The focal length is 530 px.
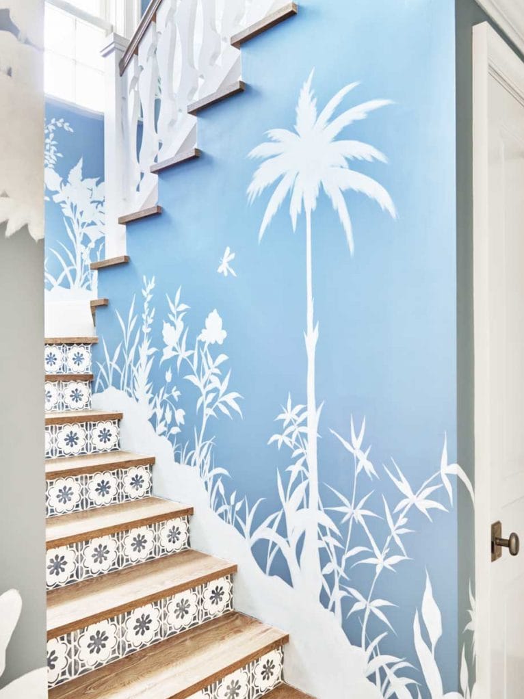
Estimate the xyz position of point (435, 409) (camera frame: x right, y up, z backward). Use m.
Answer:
(0.45, -0.16, -1.38)

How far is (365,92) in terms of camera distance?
153 cm

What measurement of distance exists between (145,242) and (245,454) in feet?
3.47

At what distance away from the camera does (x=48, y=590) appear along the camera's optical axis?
168 cm

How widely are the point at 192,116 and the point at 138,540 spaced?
5.59ft

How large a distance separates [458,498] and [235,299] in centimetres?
100

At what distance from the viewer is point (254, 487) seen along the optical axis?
1859 millimetres

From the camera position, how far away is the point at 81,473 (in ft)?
6.64

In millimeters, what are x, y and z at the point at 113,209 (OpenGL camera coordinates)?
(-727, 687, -2606)

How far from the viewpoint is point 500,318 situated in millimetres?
1639

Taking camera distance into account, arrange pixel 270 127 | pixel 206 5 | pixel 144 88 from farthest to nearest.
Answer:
1. pixel 144 88
2. pixel 206 5
3. pixel 270 127

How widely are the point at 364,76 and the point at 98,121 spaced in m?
2.84

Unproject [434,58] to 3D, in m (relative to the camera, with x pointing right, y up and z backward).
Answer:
(0.45, 0.75, -1.37)

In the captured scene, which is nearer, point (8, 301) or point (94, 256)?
point (8, 301)

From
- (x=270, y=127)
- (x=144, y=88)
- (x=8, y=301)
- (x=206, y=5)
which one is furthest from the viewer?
(x=144, y=88)

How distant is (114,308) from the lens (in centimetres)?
251

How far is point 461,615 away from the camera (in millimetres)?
1344

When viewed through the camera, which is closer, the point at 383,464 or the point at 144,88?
the point at 383,464

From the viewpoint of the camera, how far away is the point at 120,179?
262 cm

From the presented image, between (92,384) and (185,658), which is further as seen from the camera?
(92,384)

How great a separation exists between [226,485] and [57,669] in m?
0.76

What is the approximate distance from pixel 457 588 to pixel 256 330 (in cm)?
99

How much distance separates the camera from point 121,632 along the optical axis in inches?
63.5
